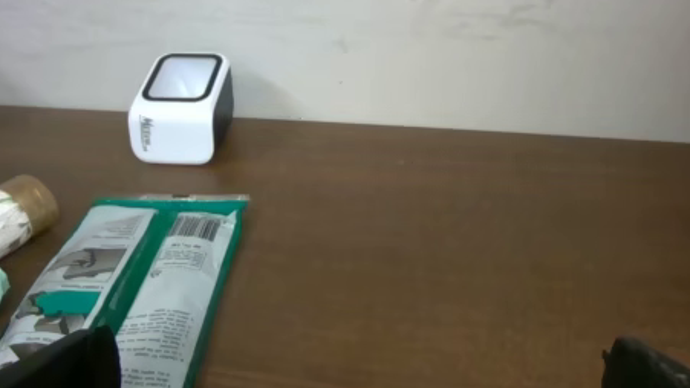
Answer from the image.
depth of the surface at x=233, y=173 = 20.3 in
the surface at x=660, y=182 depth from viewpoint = 19.7 in
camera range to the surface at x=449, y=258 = 15.5 in
